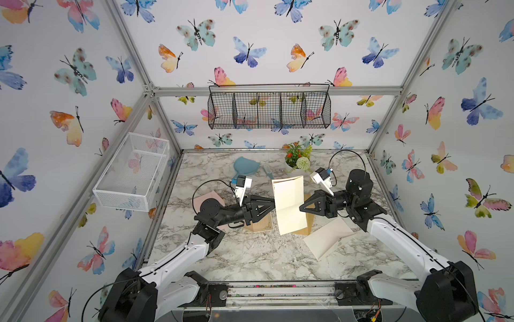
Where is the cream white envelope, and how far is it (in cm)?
(319, 242), 88.2 cm
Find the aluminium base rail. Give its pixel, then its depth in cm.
(249, 295), 76.7 cm
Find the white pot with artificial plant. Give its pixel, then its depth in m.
(297, 156), 0.998 m
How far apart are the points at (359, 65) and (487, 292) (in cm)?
91.4
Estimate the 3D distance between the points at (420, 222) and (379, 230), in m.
0.486
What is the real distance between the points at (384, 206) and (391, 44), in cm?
71.7
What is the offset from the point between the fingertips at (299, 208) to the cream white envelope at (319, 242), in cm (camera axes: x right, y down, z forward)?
12.7, 19.2, 24.1
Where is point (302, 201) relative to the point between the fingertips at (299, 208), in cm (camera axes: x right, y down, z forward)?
0.8, -2.4, -1.0
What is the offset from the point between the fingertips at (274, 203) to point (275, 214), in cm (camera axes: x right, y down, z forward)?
0.0, 3.1, -2.7
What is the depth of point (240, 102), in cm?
98.0
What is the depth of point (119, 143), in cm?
70.9
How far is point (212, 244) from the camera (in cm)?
59.5
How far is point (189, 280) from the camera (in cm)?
63.9
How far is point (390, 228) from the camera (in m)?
0.523
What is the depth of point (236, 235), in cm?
90.8
